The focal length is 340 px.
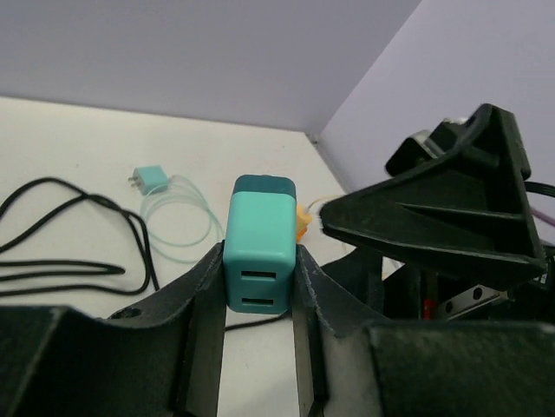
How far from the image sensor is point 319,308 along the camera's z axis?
0.08 metres

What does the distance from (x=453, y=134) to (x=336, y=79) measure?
26.73 inches

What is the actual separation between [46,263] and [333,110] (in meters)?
0.79

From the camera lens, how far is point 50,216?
45.0 centimetres

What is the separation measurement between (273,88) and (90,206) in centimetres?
48.1

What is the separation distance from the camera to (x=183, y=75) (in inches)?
25.44

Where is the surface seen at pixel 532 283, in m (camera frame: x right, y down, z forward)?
(0.133, 0.038, 0.174)

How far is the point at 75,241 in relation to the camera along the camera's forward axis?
45.1 cm

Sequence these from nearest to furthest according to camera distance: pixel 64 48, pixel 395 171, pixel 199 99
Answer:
pixel 395 171 → pixel 64 48 → pixel 199 99

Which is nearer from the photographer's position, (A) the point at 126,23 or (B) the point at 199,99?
(A) the point at 126,23

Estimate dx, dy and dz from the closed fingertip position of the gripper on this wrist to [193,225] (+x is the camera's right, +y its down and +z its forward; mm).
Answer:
(-133, 7, 421)

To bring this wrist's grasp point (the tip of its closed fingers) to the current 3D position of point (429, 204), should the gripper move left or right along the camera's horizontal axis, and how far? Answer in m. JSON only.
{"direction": "right", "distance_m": 0.070}

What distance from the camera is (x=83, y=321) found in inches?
1.32

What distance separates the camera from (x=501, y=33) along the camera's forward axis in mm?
664

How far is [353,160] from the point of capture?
3.121 ft

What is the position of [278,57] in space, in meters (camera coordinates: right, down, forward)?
(0.005, -0.323, 0.716)

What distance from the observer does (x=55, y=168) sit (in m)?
0.50

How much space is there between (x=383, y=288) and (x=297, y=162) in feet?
2.15

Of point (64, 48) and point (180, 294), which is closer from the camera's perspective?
point (180, 294)

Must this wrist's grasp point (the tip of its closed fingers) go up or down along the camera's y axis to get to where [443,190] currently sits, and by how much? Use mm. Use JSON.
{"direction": "up", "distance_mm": 26}

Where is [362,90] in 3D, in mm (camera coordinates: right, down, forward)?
(233, -322, 910)

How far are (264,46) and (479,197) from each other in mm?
627

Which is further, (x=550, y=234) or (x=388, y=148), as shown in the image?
(x=388, y=148)

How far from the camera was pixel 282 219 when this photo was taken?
5.01 inches

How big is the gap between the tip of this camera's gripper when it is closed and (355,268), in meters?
0.10

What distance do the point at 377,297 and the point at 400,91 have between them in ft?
2.44

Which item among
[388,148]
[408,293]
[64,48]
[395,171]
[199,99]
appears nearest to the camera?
[408,293]
